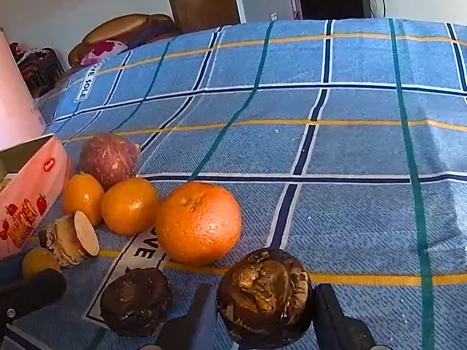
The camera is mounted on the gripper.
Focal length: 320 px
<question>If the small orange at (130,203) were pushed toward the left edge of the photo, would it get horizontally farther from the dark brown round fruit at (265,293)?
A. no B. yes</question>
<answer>B</answer>
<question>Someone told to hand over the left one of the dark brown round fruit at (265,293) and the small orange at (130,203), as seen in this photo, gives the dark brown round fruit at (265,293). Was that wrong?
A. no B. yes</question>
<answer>B</answer>
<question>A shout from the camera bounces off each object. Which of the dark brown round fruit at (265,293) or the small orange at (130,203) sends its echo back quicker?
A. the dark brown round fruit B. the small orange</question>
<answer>A</answer>
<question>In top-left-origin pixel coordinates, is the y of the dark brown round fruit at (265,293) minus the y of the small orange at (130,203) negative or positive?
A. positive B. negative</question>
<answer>A</answer>
